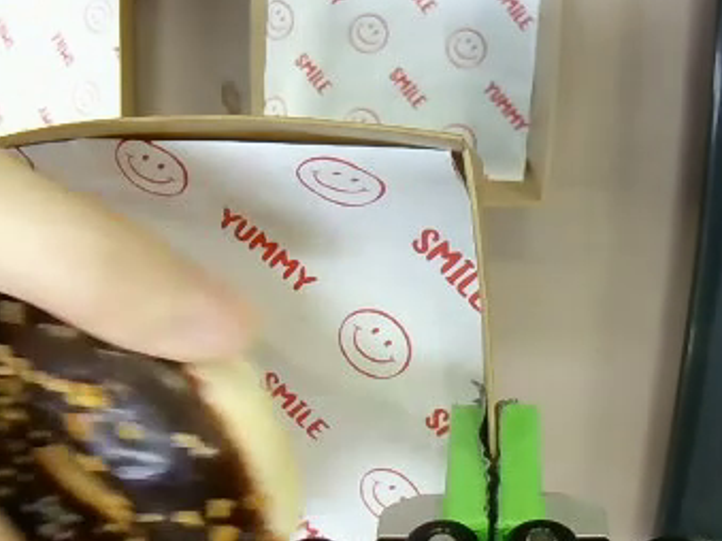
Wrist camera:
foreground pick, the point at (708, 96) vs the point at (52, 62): The point at (708, 96).
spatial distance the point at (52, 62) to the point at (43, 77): 10 millimetres.
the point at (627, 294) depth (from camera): 352 millimetres.
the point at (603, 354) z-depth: 365 millimetres.
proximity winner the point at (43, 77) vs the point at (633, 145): The point at (633, 145).
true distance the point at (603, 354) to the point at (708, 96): 135 millimetres.
